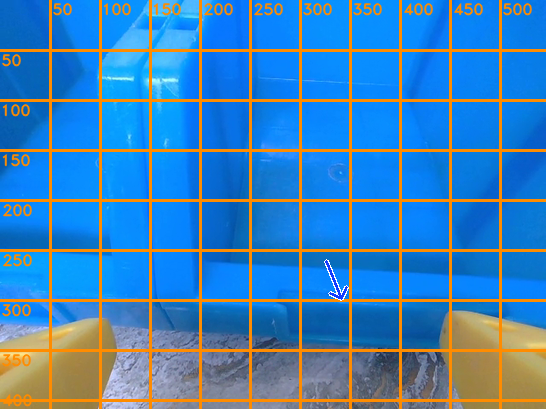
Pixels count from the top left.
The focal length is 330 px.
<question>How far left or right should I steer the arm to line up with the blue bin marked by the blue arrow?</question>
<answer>2.1 centimetres right.</answer>
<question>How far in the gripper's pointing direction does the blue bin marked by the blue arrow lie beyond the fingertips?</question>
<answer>About 1.5 centimetres.</answer>
